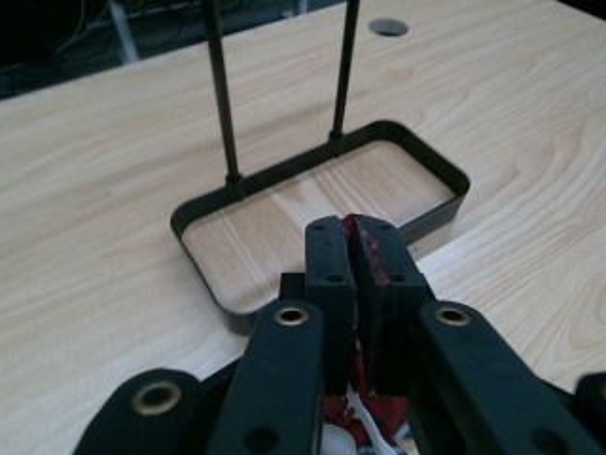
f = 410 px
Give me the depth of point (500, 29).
roughly 0.505 m
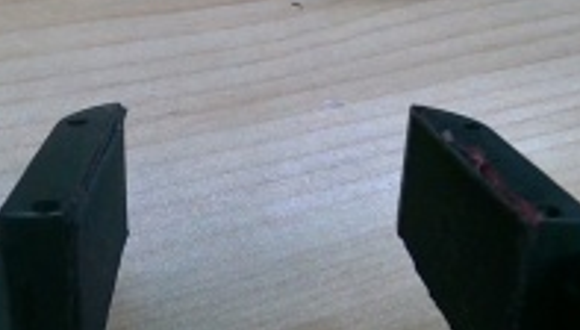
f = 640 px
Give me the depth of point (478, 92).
roughly 0.163 m
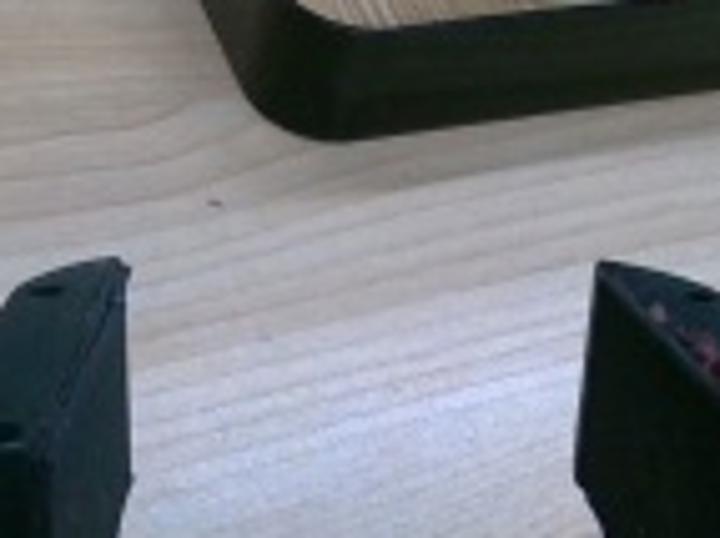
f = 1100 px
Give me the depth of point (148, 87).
roughly 0.222 m
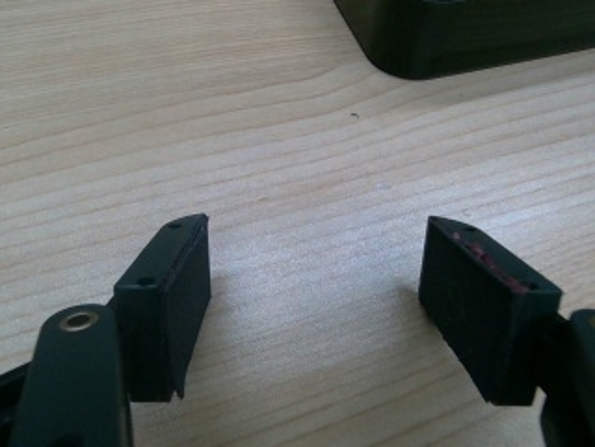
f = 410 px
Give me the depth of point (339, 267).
roughly 0.112 m
